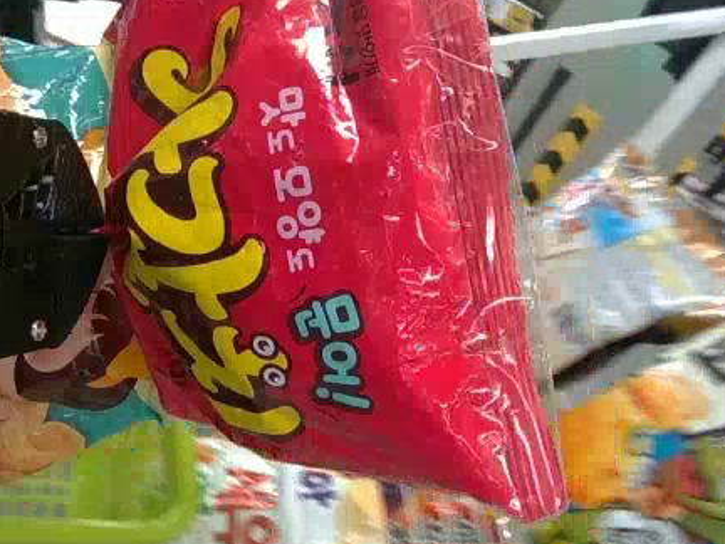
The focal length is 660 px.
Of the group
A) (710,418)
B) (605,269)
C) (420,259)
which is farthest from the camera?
(605,269)

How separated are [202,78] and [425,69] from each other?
6.4cm

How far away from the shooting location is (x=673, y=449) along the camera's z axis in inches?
13.40

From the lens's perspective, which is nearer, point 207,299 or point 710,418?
point 207,299

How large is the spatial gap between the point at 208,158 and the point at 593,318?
0.331 m

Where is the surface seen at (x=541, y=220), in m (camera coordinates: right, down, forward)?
(0.129, -0.038, 0.488)

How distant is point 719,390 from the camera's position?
343mm

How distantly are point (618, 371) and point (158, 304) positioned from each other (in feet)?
0.994

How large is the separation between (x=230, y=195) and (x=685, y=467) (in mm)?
286

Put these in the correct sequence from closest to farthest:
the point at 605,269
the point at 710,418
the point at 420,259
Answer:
the point at 420,259 → the point at 710,418 → the point at 605,269

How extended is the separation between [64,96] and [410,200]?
0.121 m

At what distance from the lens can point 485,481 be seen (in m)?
0.141

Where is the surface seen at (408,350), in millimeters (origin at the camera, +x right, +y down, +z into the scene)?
(9, 16, 137)

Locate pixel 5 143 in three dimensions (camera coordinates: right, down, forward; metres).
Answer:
(-0.075, -0.027, 0.133)

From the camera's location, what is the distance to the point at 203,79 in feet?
0.551

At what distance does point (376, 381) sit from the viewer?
0.140 m

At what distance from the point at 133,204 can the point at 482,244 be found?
0.083m

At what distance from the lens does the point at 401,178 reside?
0.442 feet

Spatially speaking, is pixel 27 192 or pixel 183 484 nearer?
pixel 27 192

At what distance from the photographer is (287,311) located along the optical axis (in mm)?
146

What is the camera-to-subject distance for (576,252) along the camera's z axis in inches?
17.83

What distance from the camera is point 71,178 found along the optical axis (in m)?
0.157

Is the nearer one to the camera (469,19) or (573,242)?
(469,19)
